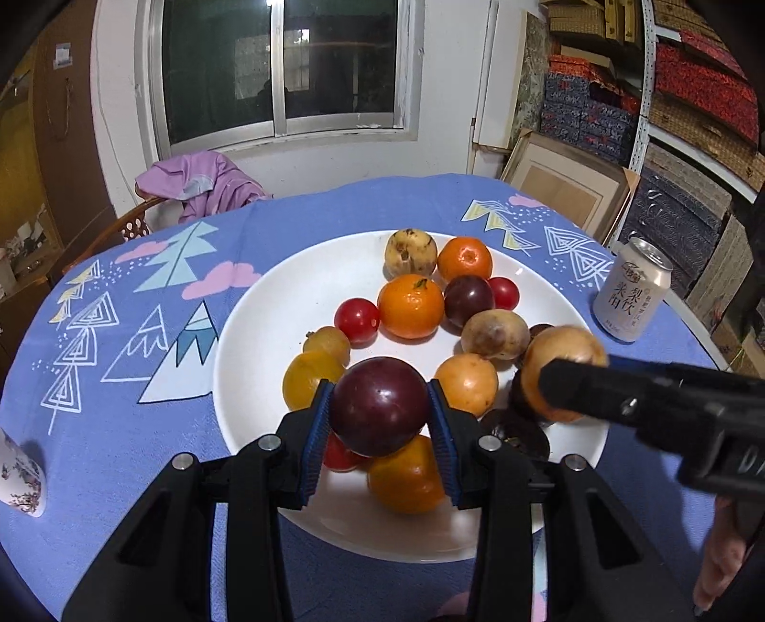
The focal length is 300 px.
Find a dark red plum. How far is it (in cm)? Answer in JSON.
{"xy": [379, 404], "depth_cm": 9.6}
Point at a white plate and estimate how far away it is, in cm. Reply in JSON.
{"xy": [267, 316], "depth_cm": 19.6}
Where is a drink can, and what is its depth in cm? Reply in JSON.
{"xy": [630, 290], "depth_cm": 18.9}
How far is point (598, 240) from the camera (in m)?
0.837
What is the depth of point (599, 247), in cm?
32.7
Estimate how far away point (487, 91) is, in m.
0.993
